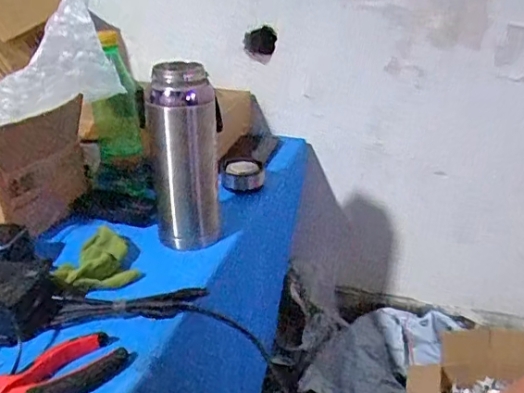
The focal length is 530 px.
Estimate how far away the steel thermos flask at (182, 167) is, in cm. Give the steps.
Edge pixels: (178, 61), (187, 251)
Actual size ≈ 23.1 cm
Size in pixels = sqrt((187 - 178)^2 + (251 - 61)^2) = 190 px
Depth = focal length * actual size / size in pixels = 530 * 23.1 / 190 = 64.4 cm
